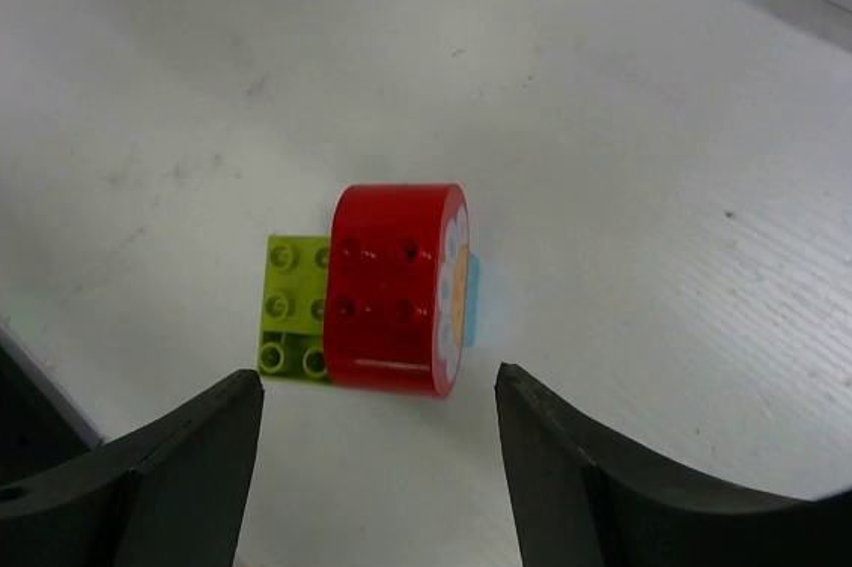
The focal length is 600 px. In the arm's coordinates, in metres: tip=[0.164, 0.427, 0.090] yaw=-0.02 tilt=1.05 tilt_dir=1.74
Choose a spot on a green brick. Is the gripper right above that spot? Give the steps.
Green brick: at (297, 260)
Where the gripper would land: (397, 381)
Error right in the picture ~ -0.036 m
Error up in the picture ~ 0.038 m
Picture right, in the arm's axes = (cos(yaw), sin(yaw)) = (cos(-0.02), sin(-0.02)) = (1.000, -0.020)
Picture up, in the arm's axes = (-sin(yaw), cos(yaw)) = (0.020, 1.000)
Move = error right * picture right + error up * picture up = -0.036 * (1.000, -0.020) + 0.038 * (0.020, 1.000) = (-0.035, 0.039) m
Goal = tip + move = (0.164, 0.427) + (-0.035, 0.039) = (0.129, 0.466) m
Distance to move = sqrt((-0.035)**2 + 0.039**2) = 0.052 m
Lined up (within 0.02 m)? 0.052 >= 0.02, so no
